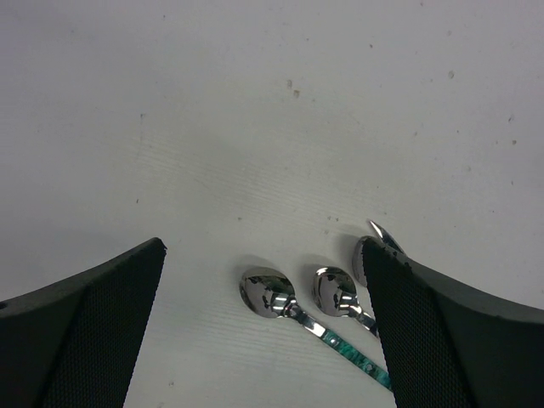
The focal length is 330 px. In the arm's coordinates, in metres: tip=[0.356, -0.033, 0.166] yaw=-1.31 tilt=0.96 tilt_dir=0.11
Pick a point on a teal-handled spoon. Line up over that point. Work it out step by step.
Teal-handled spoon: pixel (265, 291)
Where the gripper would land: (229, 250)
Gap right in the picture ≈ 0.028 m
Gap up in the picture ≈ -0.034 m
Picture right, in the arm's axes = (cos(yaw), sin(yaw)) = (cos(-1.31), sin(-1.31)) = (0.258, -0.966)
Picture up, in the arm's axes = (-sin(yaw), cos(yaw)) = (0.966, 0.258)
Move = gap right · picture right + gap up · picture up = 0.028 · (0.258, -0.966) + (-0.034) · (0.966, 0.258) = (-0.026, -0.036) m
Target = tip + move = (0.356, -0.033) + (-0.026, -0.036) = (0.330, -0.069) m
Length of the move = √((-0.026)² + (-0.036)²) = 0.044 m
Lined up before moving (within 0.02 m)? 0.044 ≥ 0.02, so no
